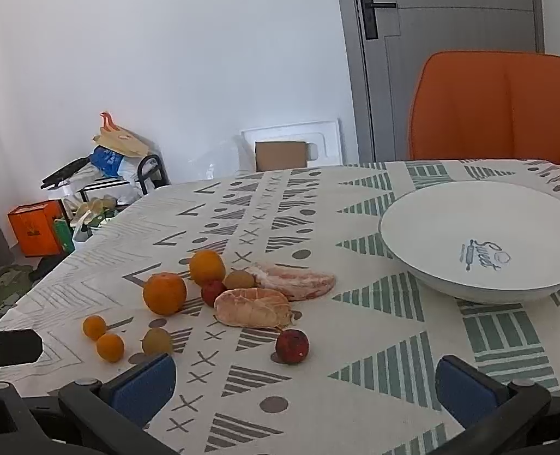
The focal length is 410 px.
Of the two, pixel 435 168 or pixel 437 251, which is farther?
pixel 435 168

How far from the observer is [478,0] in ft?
4.47

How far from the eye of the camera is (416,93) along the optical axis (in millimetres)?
749

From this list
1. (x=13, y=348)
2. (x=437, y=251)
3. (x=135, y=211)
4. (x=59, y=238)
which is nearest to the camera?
(x=13, y=348)

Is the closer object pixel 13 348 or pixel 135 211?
pixel 13 348

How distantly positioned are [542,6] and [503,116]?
3.540ft

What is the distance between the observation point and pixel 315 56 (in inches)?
65.24

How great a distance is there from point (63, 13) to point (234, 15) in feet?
3.25

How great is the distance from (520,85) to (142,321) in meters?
0.84

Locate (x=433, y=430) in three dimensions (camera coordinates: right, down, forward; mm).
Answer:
(90, 119, 207)

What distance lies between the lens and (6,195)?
2314 mm

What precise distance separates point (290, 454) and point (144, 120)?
2.00 meters

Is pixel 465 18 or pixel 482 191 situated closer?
pixel 482 191

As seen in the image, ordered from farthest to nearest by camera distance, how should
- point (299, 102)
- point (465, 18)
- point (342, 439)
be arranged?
1. point (299, 102)
2. point (465, 18)
3. point (342, 439)

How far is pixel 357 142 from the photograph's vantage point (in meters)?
1.78

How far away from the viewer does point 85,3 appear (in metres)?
1.71

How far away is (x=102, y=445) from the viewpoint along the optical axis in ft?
0.20

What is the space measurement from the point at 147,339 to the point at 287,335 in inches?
4.48

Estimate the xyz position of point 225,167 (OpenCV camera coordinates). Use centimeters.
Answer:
(-24.0, -26.4, 177.8)

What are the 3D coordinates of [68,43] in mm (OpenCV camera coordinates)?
(-1147, -1011, 1831)

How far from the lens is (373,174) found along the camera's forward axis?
574mm

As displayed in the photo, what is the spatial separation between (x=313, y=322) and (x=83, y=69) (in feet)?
6.95

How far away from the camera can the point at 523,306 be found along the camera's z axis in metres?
0.28
